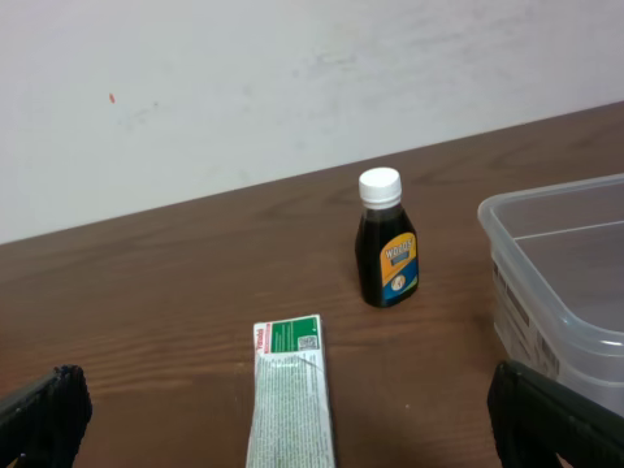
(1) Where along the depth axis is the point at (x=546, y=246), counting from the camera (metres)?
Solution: 0.296 m
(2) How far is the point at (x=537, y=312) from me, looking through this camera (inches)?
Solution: 8.0 in
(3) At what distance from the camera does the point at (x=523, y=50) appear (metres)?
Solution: 0.569 m
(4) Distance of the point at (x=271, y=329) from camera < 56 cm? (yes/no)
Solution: yes
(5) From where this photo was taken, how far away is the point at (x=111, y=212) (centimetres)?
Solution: 61.5 cm
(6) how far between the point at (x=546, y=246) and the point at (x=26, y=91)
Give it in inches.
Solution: 23.8 in
